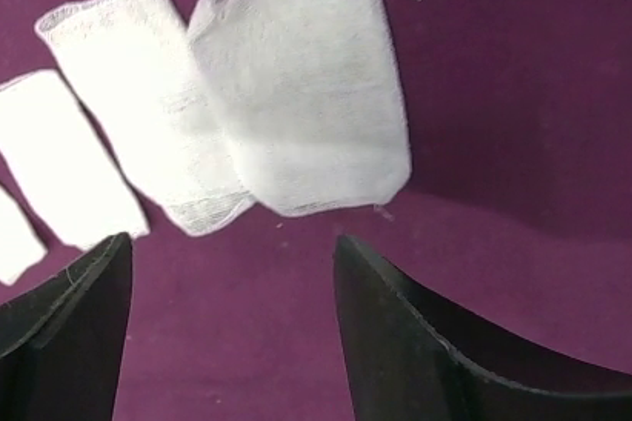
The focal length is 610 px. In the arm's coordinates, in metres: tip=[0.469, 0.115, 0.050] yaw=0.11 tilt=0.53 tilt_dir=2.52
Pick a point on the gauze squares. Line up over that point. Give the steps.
Gauze squares: at (240, 105)
Where the gripper would land: (277, 185)
Error right in the picture: about -0.011 m
Error up in the picture: about 0.024 m
Picture right, in the arm's axes = (cos(yaw), sin(yaw)) = (cos(0.11), sin(0.11)) = (0.994, 0.110)
Picture up, in the arm's axes = (-sin(yaw), cos(yaw)) = (-0.110, 0.994)
Move = error right * picture right + error up * picture up = -0.011 * (0.994, 0.110) + 0.024 * (-0.110, 0.994) = (-0.014, 0.023) m
Target = tip + move = (0.469, 0.115) + (-0.014, 0.023) = (0.455, 0.138) m
Length of the move = sqrt((-0.014)^2 + 0.023^2) = 0.027 m
Lined up before moving (within 0.02 m)? 0.027 >= 0.02, so no
